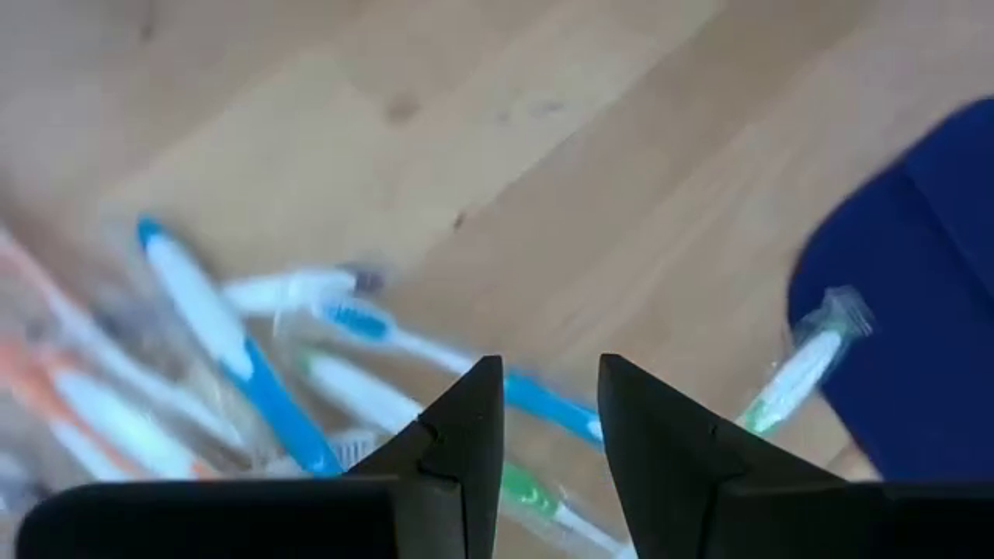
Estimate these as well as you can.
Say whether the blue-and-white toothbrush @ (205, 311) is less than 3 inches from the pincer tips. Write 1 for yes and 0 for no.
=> 0
